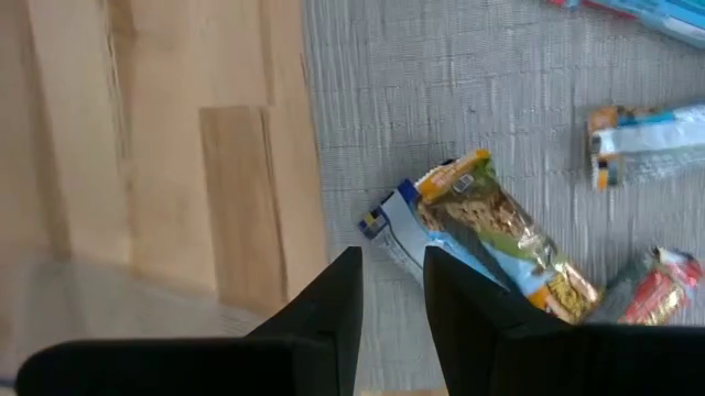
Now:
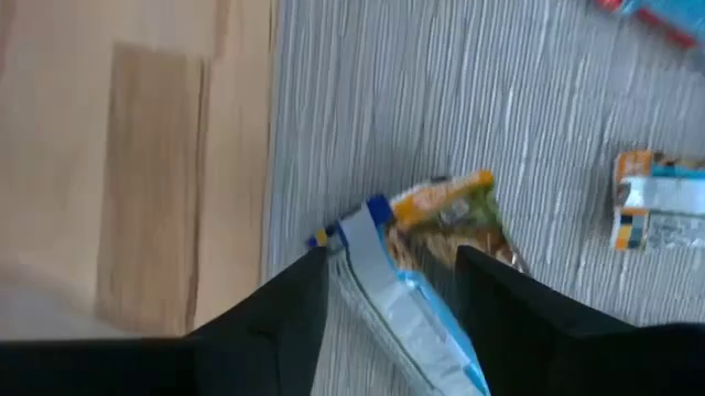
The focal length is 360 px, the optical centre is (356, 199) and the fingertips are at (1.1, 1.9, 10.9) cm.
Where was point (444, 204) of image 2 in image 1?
[454, 179]
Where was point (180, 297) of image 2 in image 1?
[274, 278]
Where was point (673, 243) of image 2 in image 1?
[642, 175]
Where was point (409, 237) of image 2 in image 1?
[433, 207]
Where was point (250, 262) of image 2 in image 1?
[320, 244]
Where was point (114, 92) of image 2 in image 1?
[204, 140]
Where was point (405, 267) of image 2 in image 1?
[434, 230]
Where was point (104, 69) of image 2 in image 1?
[194, 127]
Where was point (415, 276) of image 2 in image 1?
[442, 236]
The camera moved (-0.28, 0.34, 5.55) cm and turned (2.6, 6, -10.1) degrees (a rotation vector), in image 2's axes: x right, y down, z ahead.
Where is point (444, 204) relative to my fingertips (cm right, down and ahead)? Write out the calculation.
Same point in image 1: (454, 179)
Lens distortion: small
Corrected for the turn = (454, 179) rotated by (-2.6, -6, 10.1) degrees = (415, 209)
Disparity in x = 415 - 444 = -29 px
Pixels from centre = 415 - 356 = 59 px
Depth = (focal length * move right - pixels from centre * move ahead) / disparity = (360 * (-0.28) - 59 * 5.55) / (-29) = (-100.8 - 327.45) / (-29) = -428.25 / (-29) = 14.8 cm
Right of the camera = (x - centre x) * depth / focal length = (444 - 356) * 14.8 / 360 = 3.6 cm
Down from the camera = (y - centre y) * depth / focal length = (204 - 199) * 14.8 / 360 = 0.2 cm
From the fingertips = (right, down, depth) - fingertips = (3.6, 0.2, 14.8) - (1.1, 1.9, 10.9) = (2.5, -1.7, 3.9) cm
Would closing now pinch that exact spot? no
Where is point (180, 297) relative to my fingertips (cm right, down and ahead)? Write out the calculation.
Same point in image 1: (274, 278)
Lens distortion: small
Corrected for the turn = (274, 278) rotated by (-2.6, -6, 10.1) degrees = (218, 278)
Disparity in x = 218 - 180 = 38 px
Pixels from centre = 218 - 356 = -138 px
Depth = (focal length * move right - pixels from centre * move ahead) / disparity = (360 * (-0.28) - (-138) * 5.55) / 38 = (-100.8 - (-765.9)) / 38 = 665.1 / 38 = 17.5 cm
Right of the camera = (x - centre x) * depth / focal length = (180 - 356) * 17.5 / 360 = -8.6 cm
Down from the camera = (y - centre y) * depth / focal length = (297 - 199) * 17.5 / 360 = 4.8 cm
From the fingertips = (right, down, depth) - fingertips = (-8.6, 4.8, 17.5) - (1.1, 1.9, 10.9) = (-9.7, 2.9, 6.6) cm
Would closing now pinch that exact spot? no
